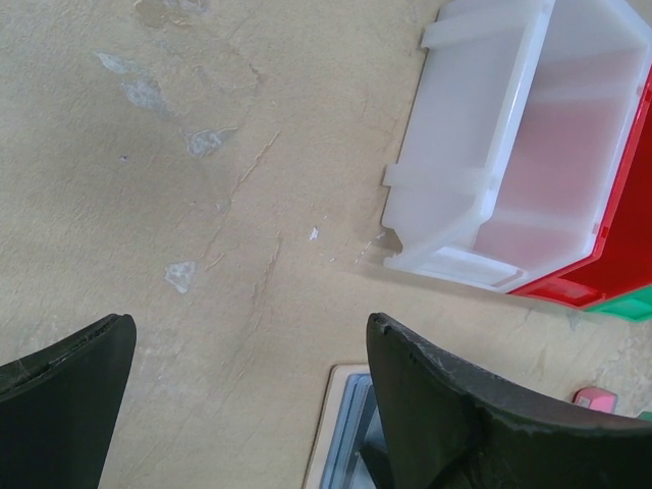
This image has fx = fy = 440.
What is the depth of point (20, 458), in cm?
8.0
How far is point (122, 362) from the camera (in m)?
0.14
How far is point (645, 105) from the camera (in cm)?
27.2
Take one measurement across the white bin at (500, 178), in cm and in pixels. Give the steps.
Real size ≈ 13.2 cm
Edges: (413, 108), (618, 164)
Apparent size = √((618 − 413)² + (164 − 108)²) = 213 px
